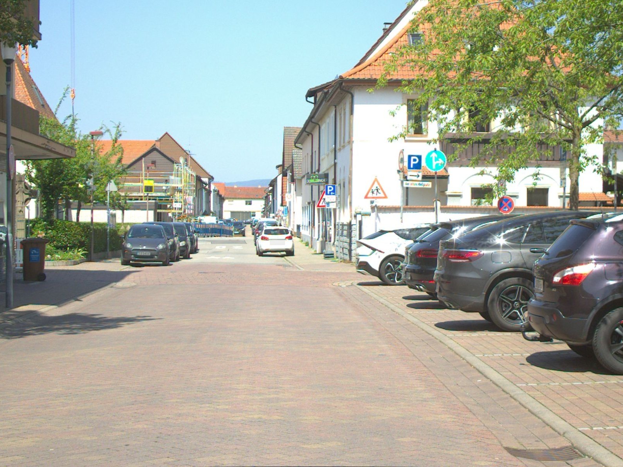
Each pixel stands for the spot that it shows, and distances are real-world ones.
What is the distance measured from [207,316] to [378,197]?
2360cm

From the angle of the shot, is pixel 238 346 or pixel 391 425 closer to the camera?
pixel 391 425

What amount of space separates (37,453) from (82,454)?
307mm

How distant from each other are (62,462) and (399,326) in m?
12.0

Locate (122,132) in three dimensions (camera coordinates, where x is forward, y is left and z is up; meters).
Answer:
(55.82, 7.92, 4.18)

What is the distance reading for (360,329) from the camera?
18739 millimetres

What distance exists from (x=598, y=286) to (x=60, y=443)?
6.08 m

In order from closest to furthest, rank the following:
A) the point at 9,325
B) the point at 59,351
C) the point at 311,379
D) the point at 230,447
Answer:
the point at 230,447 < the point at 311,379 < the point at 59,351 < the point at 9,325

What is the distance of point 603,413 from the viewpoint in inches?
428

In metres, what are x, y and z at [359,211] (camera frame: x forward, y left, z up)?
(51.28, -1.87, 0.83)

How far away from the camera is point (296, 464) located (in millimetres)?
8410

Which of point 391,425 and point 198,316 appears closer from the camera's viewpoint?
point 391,425

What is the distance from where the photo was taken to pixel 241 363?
14.1 metres

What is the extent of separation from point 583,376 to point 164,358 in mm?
4493

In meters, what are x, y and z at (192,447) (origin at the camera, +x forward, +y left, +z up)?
(8.88, 0.79, -1.42)

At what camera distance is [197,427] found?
9.68 metres

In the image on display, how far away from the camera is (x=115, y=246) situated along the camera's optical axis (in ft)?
174

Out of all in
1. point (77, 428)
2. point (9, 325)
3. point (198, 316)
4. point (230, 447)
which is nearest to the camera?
point (230, 447)

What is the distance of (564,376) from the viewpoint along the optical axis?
522 inches

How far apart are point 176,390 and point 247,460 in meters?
3.35

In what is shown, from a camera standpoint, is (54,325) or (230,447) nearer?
(230,447)

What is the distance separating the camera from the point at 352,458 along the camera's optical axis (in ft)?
29.0

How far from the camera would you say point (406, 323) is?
810 inches
